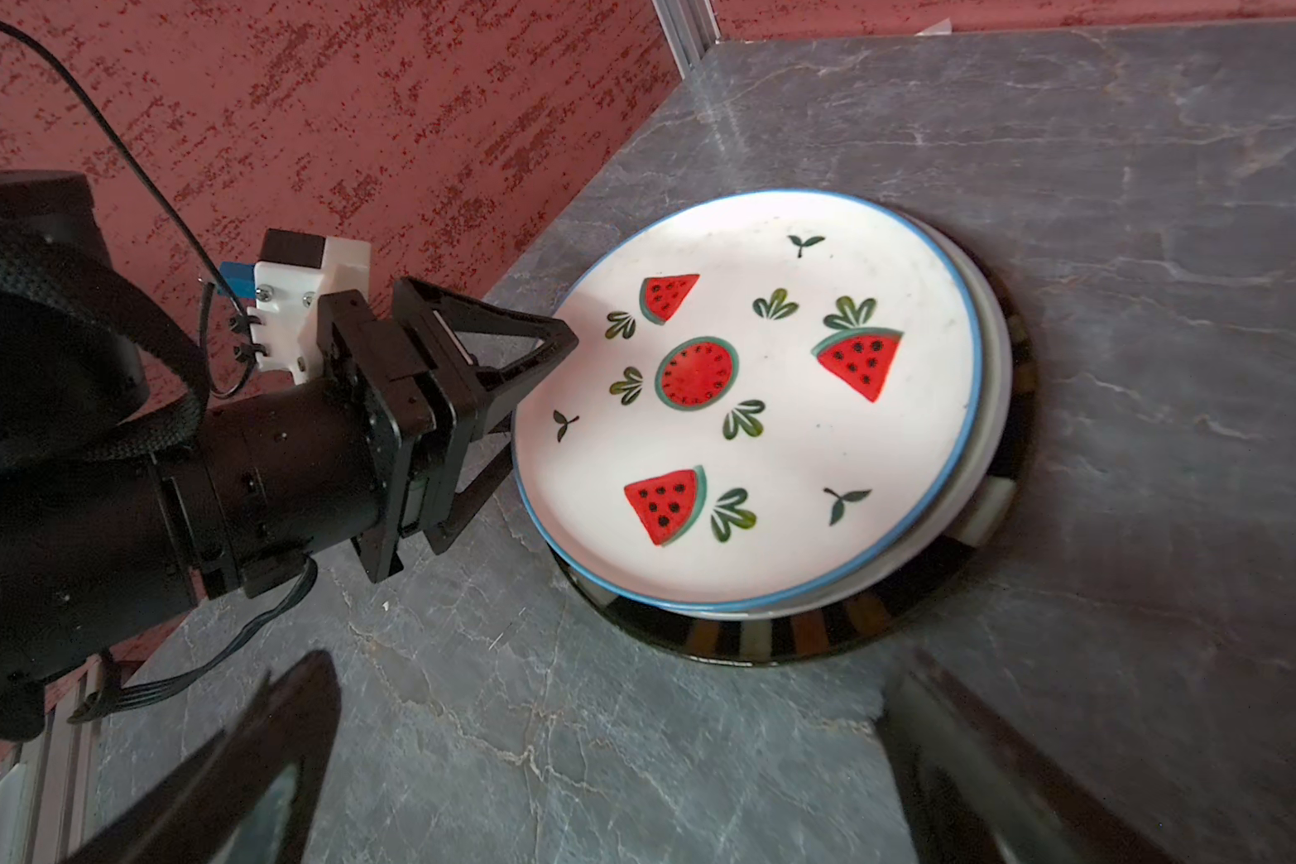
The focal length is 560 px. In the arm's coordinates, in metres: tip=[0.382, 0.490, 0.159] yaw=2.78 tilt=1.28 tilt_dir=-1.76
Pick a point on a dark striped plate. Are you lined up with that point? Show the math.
Dark striped plate: pixel (808, 637)
Going straight down, the gripper lands at: (808, 815)
Error right in the picture: about 0.016 m
Error up in the picture: about 0.041 m
Picture right, in the arm's axes = (cos(yaw), sin(yaw)) = (cos(2.78), sin(2.78)) = (-0.935, 0.354)
Picture up, in the arm's axes = (-sin(yaw), cos(yaw)) = (-0.354, -0.935)
Move = error right * picture right + error up * picture up = 0.016 * (-0.935, 0.354) + 0.041 * (-0.354, -0.935) = (-0.029, -0.033) m
Goal = tip + move = (0.382, 0.490) + (-0.029, -0.033) = (0.353, 0.457) m
Distance to move = sqrt((-0.029)^2 + (-0.033)^2) = 0.044 m
Lined up (within 0.02 m)? 0.044 >= 0.02, so no
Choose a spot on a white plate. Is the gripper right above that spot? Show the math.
White plate: pixel (993, 364)
Going straight down, the gripper lands at: (808, 815)
Error right in the picture: about 0.103 m
Error up in the picture: about 0.112 m
Picture right, in the arm's axes = (cos(yaw), sin(yaw)) = (cos(2.78), sin(2.78)) = (-0.935, 0.354)
Picture up, in the arm's axes = (-sin(yaw), cos(yaw)) = (-0.354, -0.935)
Move = error right * picture right + error up * picture up = 0.103 * (-0.935, 0.354) + 0.112 * (-0.354, -0.935) = (-0.136, -0.068) m
Goal = tip + move = (0.382, 0.490) + (-0.136, -0.068) = (0.246, 0.422) m
Distance to move = sqrt((-0.136)^2 + (-0.068)^2) = 0.152 m
Lined up (within 0.02 m)? 0.152 >= 0.02, so no
